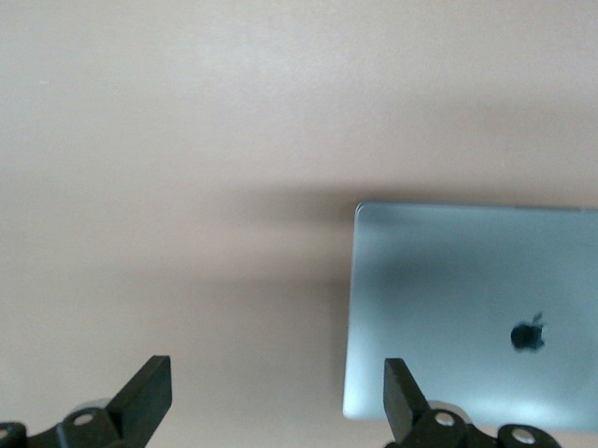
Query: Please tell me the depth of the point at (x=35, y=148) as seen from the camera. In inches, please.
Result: 11.7 in
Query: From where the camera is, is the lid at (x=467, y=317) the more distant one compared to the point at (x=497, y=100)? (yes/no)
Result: Yes
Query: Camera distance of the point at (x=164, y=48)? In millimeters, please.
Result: 272 mm
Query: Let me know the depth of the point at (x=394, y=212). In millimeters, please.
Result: 292 mm
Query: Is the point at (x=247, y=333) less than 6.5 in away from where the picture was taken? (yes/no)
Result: No
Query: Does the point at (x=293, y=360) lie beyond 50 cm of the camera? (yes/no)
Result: No
